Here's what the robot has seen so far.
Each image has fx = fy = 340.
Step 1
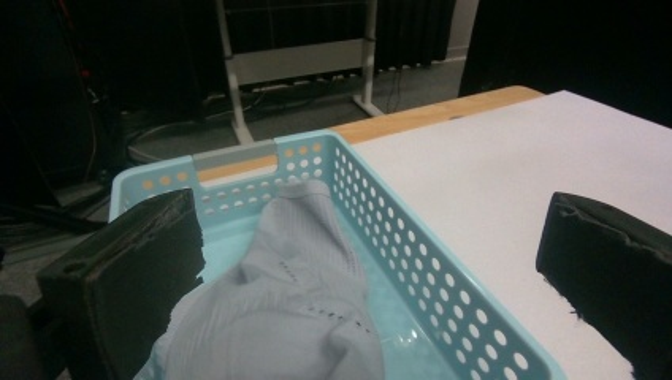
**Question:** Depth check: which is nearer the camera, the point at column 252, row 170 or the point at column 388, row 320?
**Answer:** point at column 388, row 320

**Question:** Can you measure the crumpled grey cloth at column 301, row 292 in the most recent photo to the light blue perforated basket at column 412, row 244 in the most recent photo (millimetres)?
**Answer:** 91

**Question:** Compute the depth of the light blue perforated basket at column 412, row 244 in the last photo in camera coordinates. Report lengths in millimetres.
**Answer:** 261

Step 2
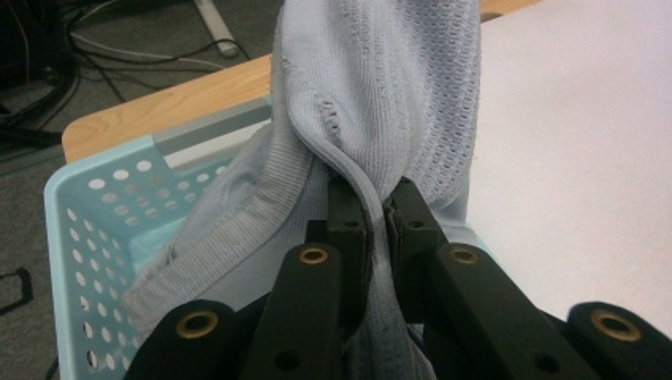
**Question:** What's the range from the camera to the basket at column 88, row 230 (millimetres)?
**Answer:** 218

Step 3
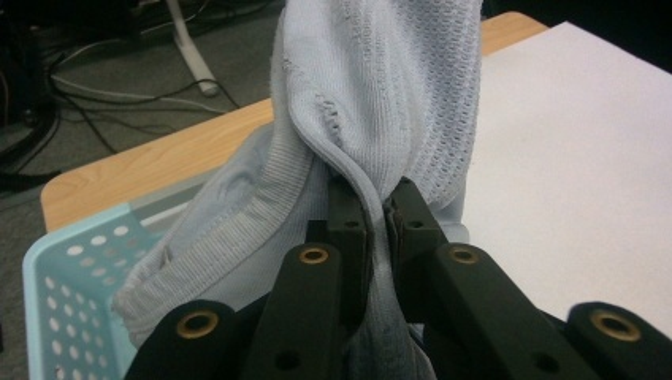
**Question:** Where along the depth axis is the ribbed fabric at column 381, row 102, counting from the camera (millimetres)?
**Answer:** 105

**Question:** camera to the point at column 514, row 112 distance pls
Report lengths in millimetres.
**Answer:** 437

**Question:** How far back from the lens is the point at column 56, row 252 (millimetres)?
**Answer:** 224

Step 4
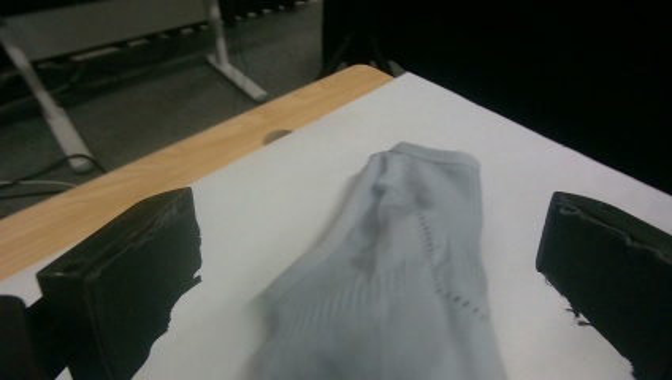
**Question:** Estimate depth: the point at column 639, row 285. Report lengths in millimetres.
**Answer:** 62

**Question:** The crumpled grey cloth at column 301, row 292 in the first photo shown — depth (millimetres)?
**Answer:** 227

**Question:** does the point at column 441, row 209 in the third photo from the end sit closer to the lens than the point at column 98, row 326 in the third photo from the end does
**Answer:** Yes

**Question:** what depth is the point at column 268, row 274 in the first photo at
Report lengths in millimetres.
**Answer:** 231

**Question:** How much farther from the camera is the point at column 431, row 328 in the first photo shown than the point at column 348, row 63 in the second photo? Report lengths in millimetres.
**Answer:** 147

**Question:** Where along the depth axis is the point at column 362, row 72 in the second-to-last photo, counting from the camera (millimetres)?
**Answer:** 109

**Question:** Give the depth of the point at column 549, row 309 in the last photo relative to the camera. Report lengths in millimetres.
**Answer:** 288

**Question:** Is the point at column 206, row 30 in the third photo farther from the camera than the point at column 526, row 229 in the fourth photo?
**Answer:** Yes

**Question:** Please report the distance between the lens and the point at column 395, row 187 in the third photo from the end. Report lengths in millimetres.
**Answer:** 101

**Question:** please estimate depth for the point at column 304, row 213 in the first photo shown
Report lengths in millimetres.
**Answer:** 302

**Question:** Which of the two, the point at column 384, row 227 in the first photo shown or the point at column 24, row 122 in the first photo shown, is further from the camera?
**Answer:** point at column 24, row 122 in the first photo shown

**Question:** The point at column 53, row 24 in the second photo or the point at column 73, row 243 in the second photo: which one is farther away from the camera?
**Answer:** point at column 53, row 24 in the second photo

